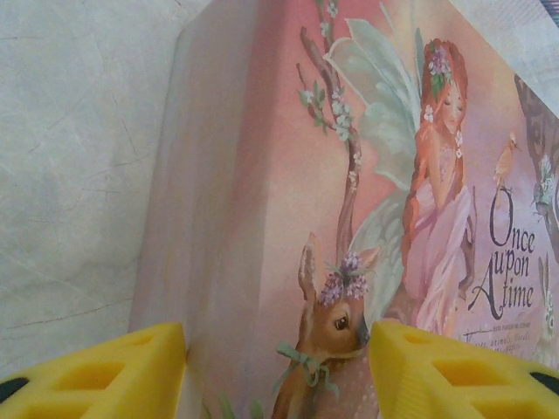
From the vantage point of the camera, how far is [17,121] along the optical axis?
0.12 m

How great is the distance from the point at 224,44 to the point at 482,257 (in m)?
0.13

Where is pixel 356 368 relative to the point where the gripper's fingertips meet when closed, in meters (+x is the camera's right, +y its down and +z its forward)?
(0.023, 0.010, 0.004)

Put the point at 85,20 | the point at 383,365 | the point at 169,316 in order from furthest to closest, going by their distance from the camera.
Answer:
1. the point at 85,20
2. the point at 169,316
3. the point at 383,365

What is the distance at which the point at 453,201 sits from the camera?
13.1 cm

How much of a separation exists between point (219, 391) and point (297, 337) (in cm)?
2.2

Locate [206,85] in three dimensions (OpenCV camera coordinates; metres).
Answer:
(-0.022, -0.041, 0.112)

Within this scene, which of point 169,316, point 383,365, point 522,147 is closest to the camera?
point 383,365

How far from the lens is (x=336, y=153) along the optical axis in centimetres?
9.4

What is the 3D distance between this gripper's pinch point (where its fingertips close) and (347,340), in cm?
1.9

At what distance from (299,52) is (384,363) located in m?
0.08

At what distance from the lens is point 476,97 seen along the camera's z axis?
141mm

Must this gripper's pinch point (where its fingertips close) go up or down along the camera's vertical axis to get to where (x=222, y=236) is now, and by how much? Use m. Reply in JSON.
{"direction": "up", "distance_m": 0.028}

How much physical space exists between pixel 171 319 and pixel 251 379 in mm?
38

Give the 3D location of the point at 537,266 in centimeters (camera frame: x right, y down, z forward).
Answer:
(14.2, 3.0, 18.4)

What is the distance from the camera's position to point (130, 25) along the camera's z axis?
137 millimetres

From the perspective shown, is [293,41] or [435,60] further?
[435,60]

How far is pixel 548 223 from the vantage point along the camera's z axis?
0.19 meters

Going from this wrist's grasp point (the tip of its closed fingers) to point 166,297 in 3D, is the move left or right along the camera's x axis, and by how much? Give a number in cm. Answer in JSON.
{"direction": "left", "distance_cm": 3.6}

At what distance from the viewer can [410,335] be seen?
0.08 meters

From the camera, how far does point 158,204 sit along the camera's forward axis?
133 millimetres

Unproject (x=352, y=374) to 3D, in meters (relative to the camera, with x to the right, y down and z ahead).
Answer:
(0.022, 0.046, 0.096)

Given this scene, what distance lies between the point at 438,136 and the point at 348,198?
0.176ft

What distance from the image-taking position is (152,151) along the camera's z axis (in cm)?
14.4

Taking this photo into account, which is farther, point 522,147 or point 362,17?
point 522,147

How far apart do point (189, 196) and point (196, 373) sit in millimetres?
51

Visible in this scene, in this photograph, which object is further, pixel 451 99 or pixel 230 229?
pixel 451 99
